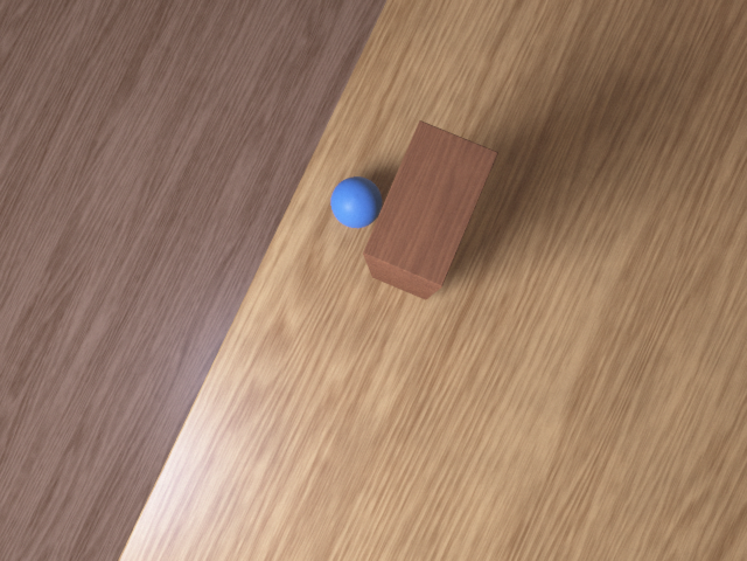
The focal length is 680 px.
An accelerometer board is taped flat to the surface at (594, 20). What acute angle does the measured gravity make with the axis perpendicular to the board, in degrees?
0
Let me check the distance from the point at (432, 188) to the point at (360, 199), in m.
0.211
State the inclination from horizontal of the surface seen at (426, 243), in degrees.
0
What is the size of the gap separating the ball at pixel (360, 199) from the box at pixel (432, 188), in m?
0.019
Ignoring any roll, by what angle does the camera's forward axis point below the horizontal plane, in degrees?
86
